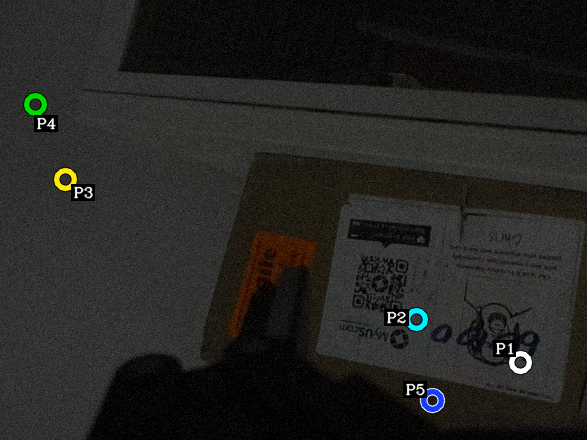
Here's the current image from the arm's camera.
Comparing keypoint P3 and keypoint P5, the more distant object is keypoint P3.
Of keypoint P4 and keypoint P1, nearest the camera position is keypoint P1.
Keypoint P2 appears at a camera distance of 0.35 metres.
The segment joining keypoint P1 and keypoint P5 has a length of 0.06 metres.
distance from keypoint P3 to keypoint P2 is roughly 0.62 metres
